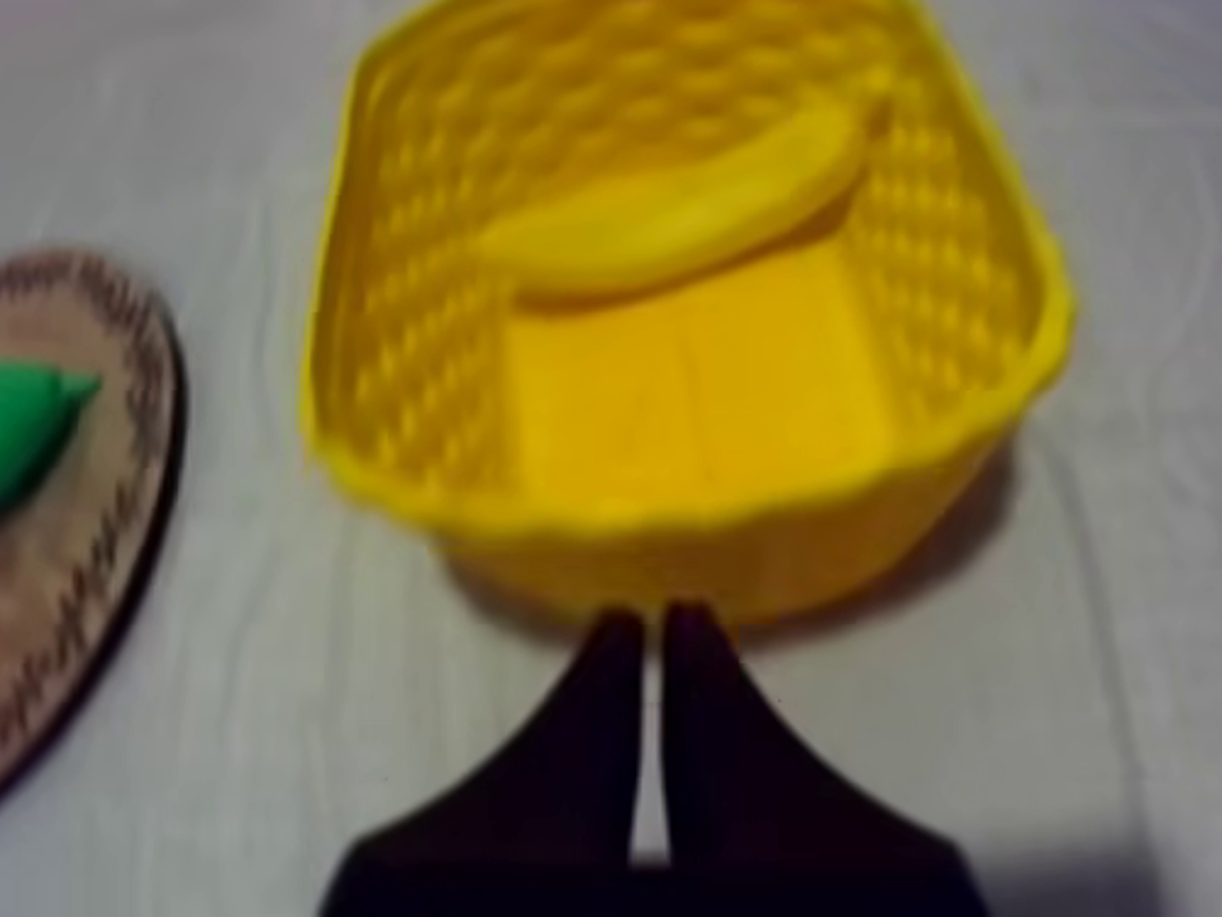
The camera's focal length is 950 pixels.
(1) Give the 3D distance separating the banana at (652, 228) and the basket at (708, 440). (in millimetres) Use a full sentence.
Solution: The basket at (708, 440) lies at a distance from the banana at (652, 228) of about 85 millimetres.
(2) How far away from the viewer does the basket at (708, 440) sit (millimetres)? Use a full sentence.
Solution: From the lens, the basket at (708, 440) is about 312 millimetres away.
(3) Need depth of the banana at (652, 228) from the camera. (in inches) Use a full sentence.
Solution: The depth of the banana at (652, 228) is 13.3 inches.
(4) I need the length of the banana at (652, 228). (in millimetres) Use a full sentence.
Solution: The estimate for the length of the banana at (652, 228) is 136 millimetres.
